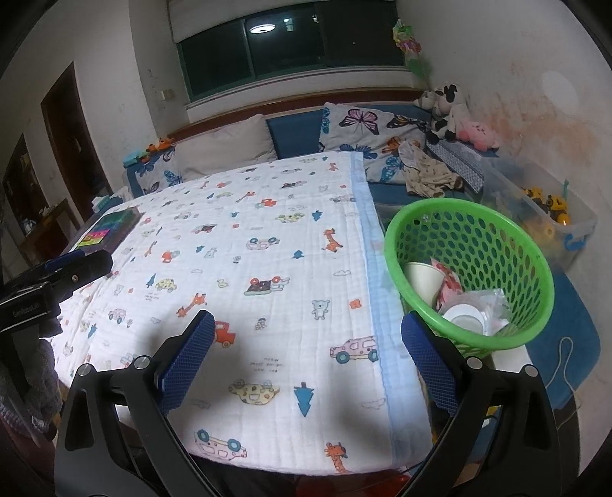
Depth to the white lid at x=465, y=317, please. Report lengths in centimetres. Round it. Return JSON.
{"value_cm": 28}
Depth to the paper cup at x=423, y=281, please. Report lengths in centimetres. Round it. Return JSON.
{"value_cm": 32}
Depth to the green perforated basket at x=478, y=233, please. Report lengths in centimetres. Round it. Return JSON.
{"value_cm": 34}
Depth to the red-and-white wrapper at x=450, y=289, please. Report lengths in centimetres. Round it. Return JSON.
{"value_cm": 34}
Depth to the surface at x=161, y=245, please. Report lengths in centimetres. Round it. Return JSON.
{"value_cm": 42}
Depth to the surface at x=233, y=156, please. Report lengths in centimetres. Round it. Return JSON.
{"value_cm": 119}
